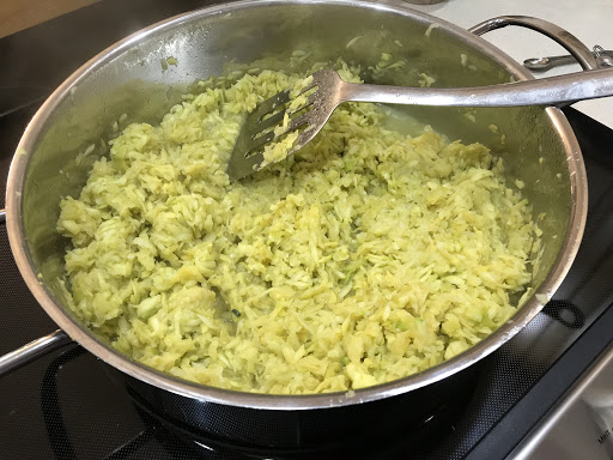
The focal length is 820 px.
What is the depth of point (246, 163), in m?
0.495
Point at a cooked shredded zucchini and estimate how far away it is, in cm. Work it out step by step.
Position in the image: (295, 247)
Endpoints: (58, 229), (535, 247)
Span in the image = sqrt((535 - 58)**2 + (247 - 229)**2) = 477 px
Real span ~ 26.5 cm
Distance = focal length * real span / span in the image = 820 * 26.5 / 477 = 45.6 cm
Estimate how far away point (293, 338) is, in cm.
41.2
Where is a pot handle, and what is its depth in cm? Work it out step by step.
Position in the image: (548, 32)
Endpoints: (477, 24), (605, 62)
Span in the image = sqrt((605 - 477)**2 + (62 - 24)**2) = 134 px
Real span ~ 7.6 cm
Distance = focal length * real span / span in the image = 820 * 7.6 / 134 = 46.5 cm
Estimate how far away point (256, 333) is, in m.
0.416
